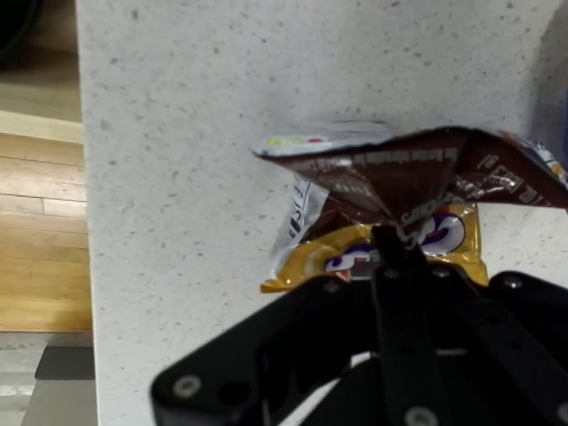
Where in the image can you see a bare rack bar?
not in frame
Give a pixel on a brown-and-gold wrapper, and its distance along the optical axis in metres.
x=410, y=172, 0.132 m
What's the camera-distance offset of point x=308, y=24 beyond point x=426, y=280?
0.024 m
